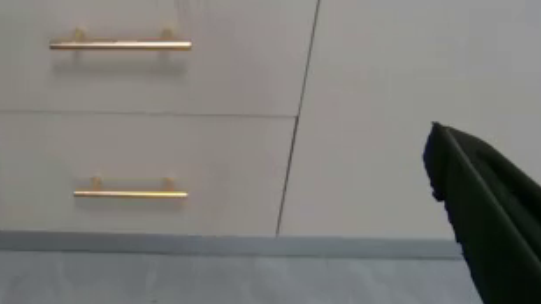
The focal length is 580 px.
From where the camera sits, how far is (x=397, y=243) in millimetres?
933

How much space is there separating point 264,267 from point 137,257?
20.1 centimetres

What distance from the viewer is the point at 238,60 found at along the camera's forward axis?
63.3 centimetres

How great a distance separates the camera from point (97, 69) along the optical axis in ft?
2.035

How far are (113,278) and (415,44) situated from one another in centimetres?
55.4

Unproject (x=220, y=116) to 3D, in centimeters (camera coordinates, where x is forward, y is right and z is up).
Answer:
(68.2, -6.1, 4.1)

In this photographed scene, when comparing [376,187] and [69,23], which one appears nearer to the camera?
[69,23]

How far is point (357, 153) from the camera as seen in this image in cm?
75.0

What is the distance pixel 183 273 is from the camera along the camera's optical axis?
2.925 ft

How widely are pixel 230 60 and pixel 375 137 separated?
215 millimetres

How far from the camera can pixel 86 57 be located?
1.996 ft

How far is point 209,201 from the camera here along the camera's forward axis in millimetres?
779

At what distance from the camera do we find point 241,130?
70.0 cm

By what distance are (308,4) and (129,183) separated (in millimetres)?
329

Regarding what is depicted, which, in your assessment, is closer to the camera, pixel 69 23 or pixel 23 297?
pixel 69 23

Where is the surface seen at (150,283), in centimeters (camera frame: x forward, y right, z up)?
(87.4, -18.7, -20.6)

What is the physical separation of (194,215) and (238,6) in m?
0.326

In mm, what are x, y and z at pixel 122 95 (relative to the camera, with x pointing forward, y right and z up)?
(647, -172, 65)

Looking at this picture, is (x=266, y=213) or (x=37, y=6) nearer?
(x=37, y=6)

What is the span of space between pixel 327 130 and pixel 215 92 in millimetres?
150

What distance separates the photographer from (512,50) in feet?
2.218
